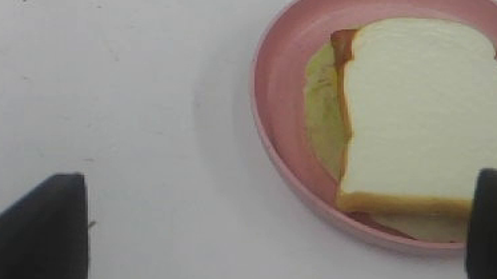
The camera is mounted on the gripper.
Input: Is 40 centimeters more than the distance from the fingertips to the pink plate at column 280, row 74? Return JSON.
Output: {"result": true}
